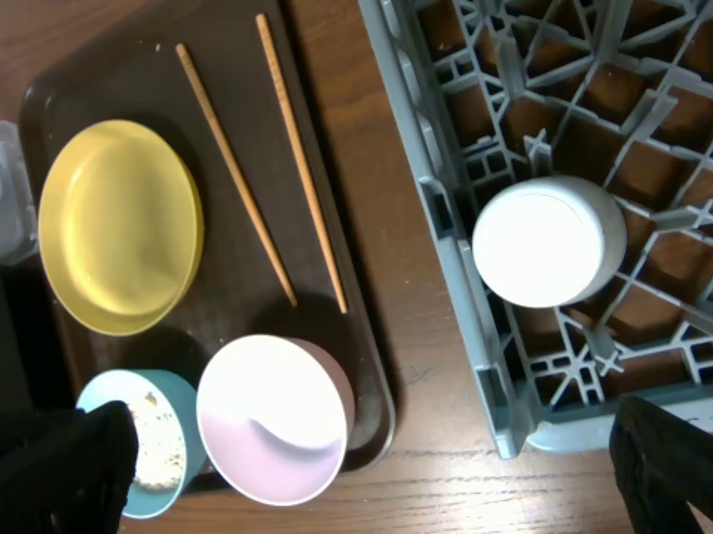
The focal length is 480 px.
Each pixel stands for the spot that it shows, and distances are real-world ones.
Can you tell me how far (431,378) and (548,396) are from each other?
0.258 feet

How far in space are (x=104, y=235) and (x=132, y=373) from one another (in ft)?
0.452

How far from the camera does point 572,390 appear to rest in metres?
0.294

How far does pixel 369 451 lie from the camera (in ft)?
1.165

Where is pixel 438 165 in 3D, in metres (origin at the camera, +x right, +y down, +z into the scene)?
(0.042, -0.052, 0.244)

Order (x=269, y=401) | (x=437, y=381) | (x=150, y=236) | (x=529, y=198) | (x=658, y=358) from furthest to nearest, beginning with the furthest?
(x=150, y=236), (x=269, y=401), (x=437, y=381), (x=658, y=358), (x=529, y=198)

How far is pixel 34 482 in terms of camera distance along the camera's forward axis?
6.9cm

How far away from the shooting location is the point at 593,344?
0.245 meters

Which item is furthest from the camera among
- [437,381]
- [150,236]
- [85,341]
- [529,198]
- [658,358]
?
[85,341]

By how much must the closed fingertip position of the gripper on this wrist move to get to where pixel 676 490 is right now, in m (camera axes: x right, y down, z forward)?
(0.051, 0.002, -0.018)

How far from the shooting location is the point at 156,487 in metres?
0.407

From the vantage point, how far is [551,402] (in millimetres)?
294

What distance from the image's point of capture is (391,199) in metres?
0.344

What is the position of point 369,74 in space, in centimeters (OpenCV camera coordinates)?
(0.9, -13.9, 34.6)

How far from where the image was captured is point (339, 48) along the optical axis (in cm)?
35.4

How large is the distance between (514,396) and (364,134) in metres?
0.207

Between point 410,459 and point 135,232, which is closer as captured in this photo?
point 410,459

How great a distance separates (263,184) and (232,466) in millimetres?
214

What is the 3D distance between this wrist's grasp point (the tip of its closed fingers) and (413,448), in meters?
0.273

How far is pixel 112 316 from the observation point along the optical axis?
0.439 m

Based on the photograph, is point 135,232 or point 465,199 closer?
point 465,199

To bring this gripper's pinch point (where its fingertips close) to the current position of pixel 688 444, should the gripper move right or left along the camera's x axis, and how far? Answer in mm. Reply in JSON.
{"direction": "right", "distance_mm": 50}

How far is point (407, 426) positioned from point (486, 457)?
0.058 m

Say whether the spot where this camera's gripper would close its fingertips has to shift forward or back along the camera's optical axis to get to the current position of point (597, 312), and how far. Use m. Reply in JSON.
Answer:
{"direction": "forward", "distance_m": 0.197}

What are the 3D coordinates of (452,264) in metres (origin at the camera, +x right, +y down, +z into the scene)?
(0.046, -0.001, 0.230)

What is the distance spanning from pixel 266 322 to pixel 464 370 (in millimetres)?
157
